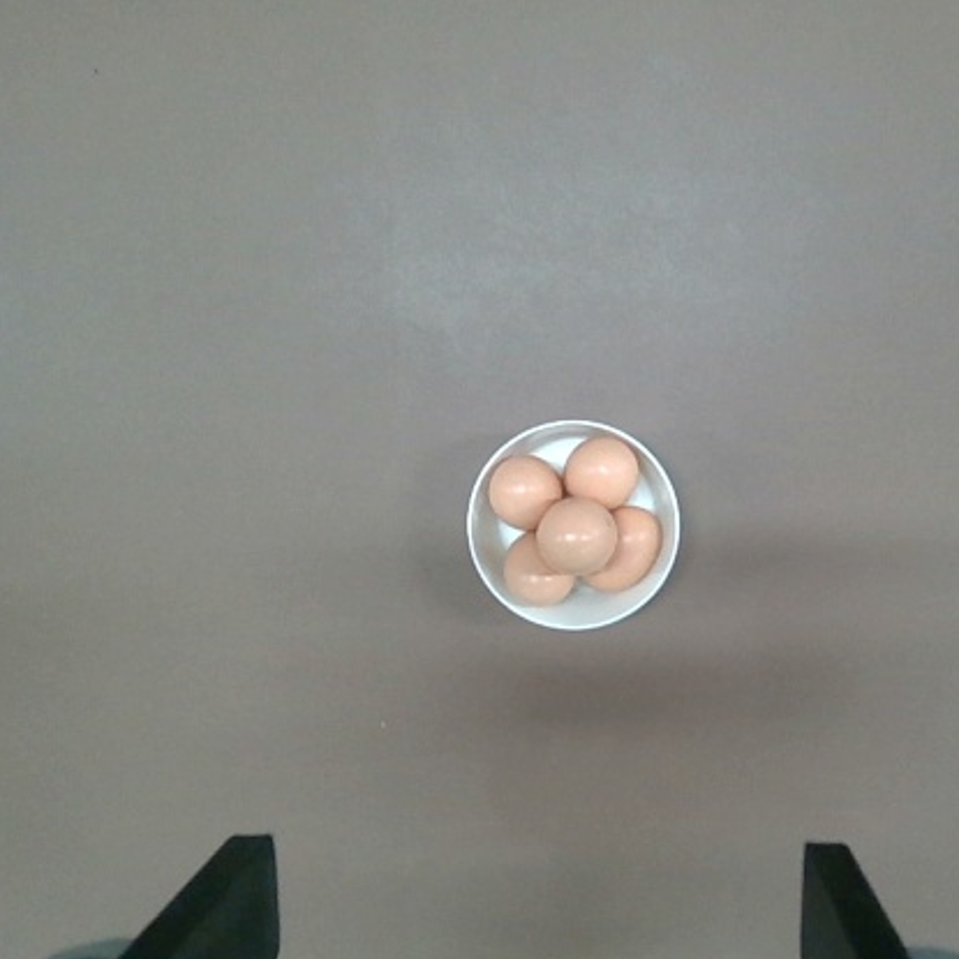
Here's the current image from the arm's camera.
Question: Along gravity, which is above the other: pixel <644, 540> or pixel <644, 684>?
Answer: pixel <644, 540>

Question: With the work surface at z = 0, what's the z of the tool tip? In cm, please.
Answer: 39.1

